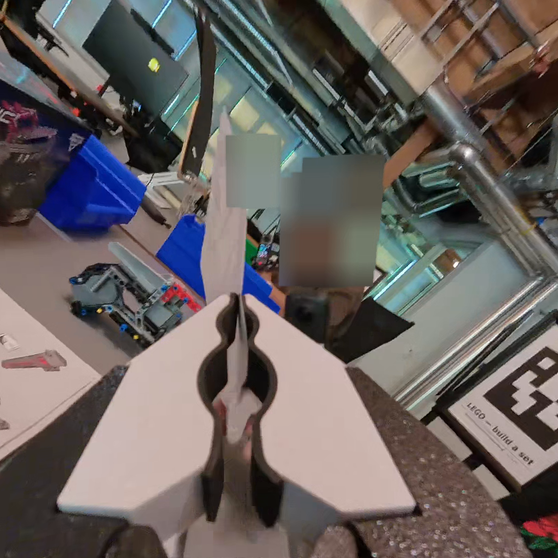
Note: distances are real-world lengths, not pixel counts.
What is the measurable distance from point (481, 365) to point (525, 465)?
0.282 m

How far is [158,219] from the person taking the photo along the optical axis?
1.062m

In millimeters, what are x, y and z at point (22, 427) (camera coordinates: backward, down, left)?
(-209, 95, 165)

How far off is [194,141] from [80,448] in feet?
4.384

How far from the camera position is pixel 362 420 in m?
0.080

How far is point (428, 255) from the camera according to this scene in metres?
5.304

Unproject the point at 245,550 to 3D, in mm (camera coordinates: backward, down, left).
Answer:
(-276, 226, 29)

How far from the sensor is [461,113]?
3.757 m

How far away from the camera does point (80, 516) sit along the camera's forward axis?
5.4 cm

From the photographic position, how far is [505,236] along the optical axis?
13.007 ft

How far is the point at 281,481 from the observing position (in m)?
0.064

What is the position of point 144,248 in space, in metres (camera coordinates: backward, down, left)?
(-0.760, -0.056, 0.283)

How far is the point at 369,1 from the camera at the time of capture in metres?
3.553

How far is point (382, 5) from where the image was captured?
3.567 m
